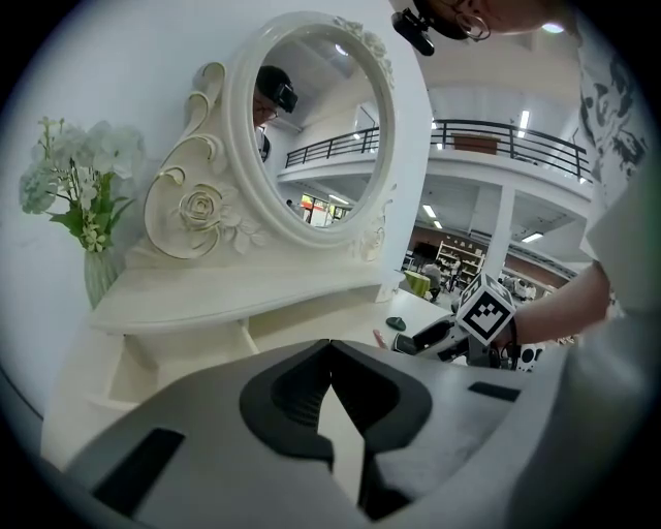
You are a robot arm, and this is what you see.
Compute the depth of the surface at (442, 262) in camera coordinates.
506.6 centimetres
how much farther is the surface at (311, 201) compared to the surface at (408, 334)
449.0 centimetres
What's the range from the camera to the surface at (317, 129)?
395.6 centimetres
Tell me the distance from the viewpoint to the surface at (389, 288).
50.5 centimetres
